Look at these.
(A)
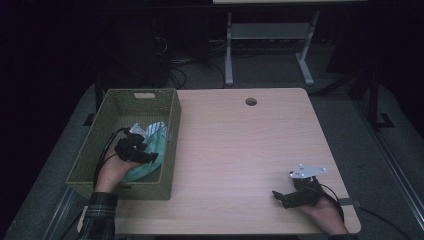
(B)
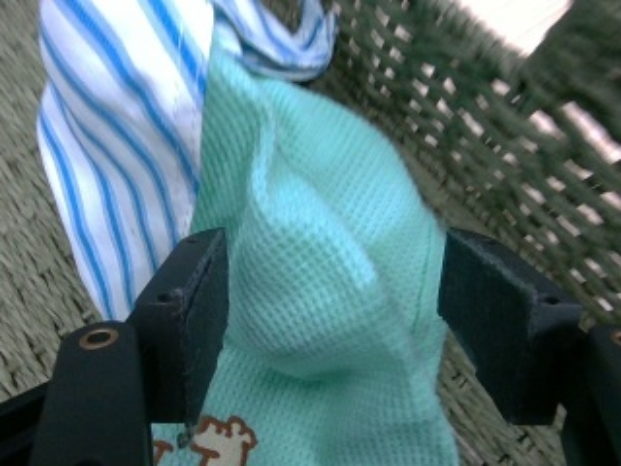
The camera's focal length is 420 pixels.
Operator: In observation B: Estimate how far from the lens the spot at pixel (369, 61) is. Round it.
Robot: Around 15 cm.
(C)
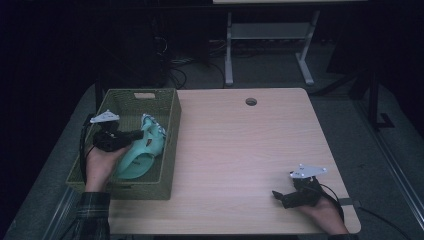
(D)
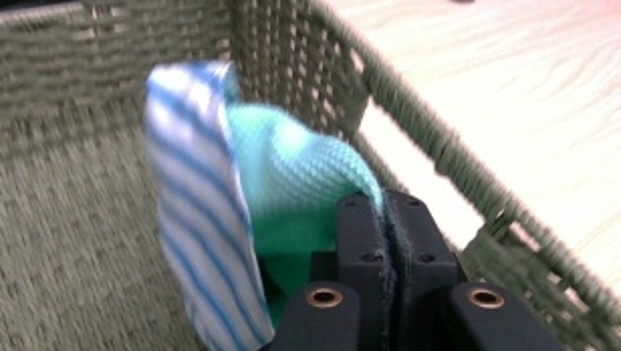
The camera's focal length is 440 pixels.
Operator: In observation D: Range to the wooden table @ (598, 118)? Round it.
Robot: Around 39 cm.
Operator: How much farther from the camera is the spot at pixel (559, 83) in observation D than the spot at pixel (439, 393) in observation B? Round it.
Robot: 27 cm.
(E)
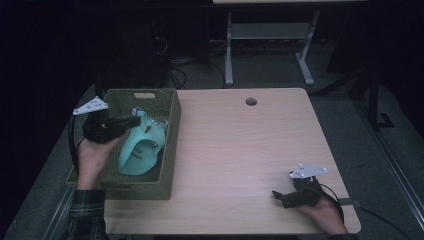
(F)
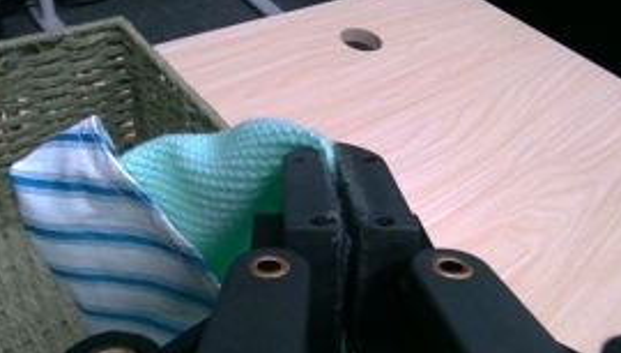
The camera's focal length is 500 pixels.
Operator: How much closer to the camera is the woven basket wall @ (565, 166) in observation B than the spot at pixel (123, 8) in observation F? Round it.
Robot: 166 cm.
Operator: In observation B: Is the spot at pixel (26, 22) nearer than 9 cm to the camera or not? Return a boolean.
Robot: False
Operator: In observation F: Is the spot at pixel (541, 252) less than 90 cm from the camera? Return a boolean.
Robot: True
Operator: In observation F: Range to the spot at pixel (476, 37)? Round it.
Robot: Around 63 cm.
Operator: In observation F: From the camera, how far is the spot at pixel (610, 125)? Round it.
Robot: Around 54 cm.
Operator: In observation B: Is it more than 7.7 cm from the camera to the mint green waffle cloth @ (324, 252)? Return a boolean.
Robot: True
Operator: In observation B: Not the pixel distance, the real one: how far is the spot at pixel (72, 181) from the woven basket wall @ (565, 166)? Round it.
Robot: Around 14 cm.
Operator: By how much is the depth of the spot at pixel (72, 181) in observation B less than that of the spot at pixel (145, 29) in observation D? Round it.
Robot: 16 cm.
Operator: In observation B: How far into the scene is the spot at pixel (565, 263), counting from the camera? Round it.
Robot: Around 14 cm.
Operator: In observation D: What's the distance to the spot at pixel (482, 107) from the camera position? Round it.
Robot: Around 37 cm.
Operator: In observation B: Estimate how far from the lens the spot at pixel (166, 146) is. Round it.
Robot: Around 12 cm.
